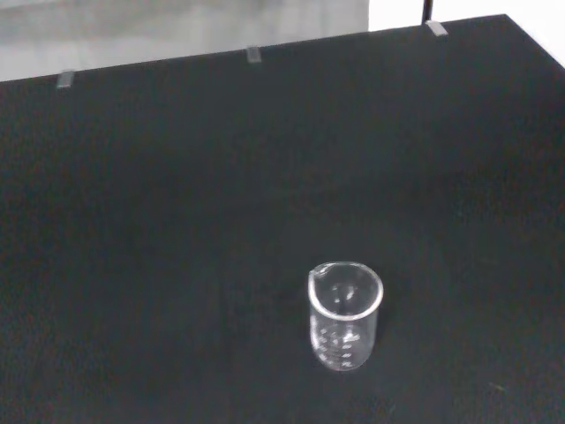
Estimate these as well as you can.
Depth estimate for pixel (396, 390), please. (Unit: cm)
~42.4 centimeters.

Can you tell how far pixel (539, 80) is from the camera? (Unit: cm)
~72.0 centimeters.

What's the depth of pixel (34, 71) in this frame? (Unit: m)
~1.060 meters.

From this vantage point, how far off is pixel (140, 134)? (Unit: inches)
~27.0 inches.

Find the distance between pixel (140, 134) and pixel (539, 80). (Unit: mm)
~526 millimeters.

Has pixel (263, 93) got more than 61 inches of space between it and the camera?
No.

